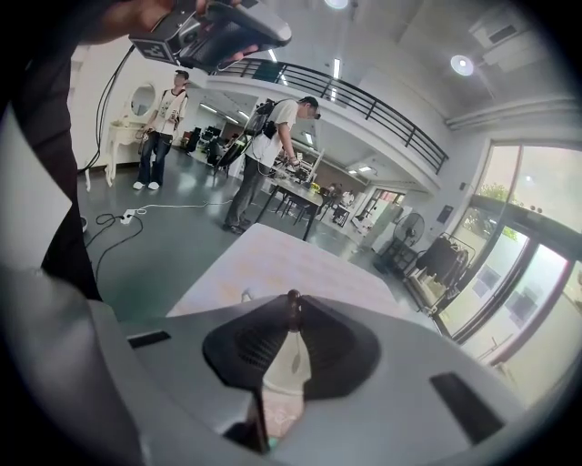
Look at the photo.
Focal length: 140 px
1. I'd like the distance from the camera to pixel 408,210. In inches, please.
Roughly 128.2 inches.
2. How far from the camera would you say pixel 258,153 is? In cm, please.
It's 120.7 centimetres away.
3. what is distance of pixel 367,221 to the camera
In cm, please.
The depth is 583.1 centimetres.
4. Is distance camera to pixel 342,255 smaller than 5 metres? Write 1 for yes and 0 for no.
1
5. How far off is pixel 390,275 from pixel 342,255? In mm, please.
~1520 millimetres
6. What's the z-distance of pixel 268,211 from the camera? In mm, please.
Close to 2747 millimetres.
